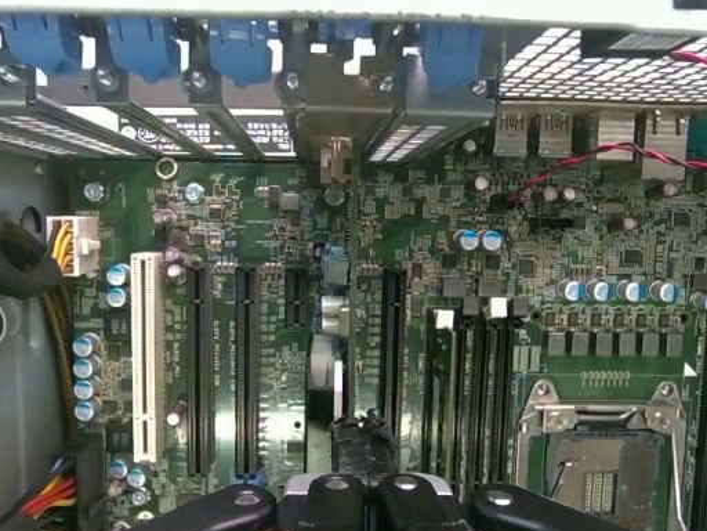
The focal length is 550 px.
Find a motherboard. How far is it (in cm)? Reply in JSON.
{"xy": [517, 321], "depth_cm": 22.1}
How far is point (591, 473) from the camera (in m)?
0.239
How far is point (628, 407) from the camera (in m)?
0.236
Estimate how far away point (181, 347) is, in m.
0.231
